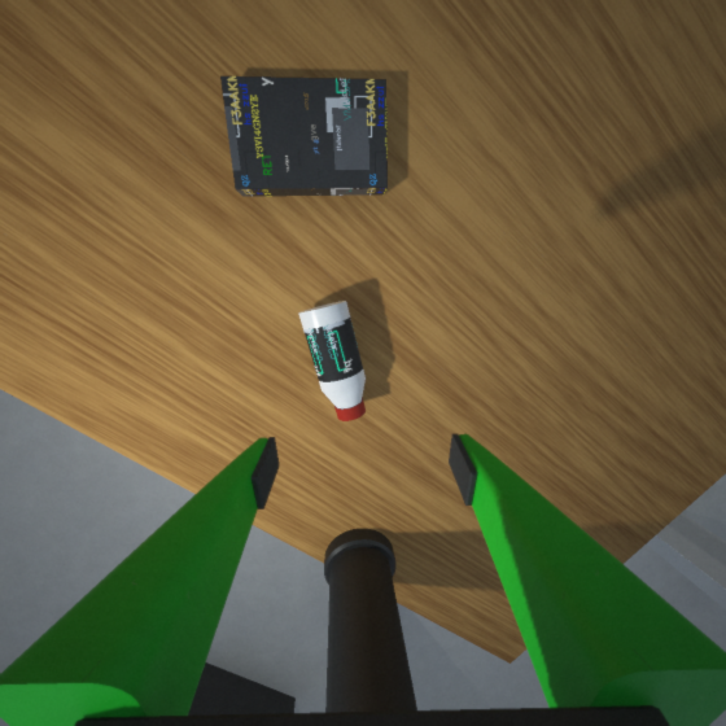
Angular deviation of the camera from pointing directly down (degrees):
16
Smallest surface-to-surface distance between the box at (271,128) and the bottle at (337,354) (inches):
4
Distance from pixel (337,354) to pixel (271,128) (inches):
7
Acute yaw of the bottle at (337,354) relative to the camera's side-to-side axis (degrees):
76
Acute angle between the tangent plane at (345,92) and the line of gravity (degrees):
90
